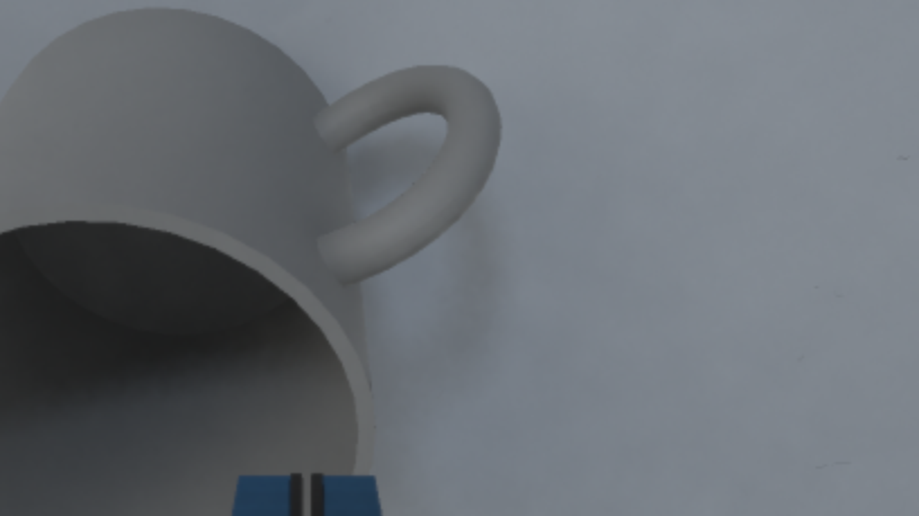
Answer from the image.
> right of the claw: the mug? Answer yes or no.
No
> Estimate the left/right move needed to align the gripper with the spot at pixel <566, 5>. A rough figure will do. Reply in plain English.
It comes to 61 mm to the right.
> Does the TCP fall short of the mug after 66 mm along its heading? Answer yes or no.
Yes
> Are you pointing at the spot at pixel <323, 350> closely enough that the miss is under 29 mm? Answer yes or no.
No
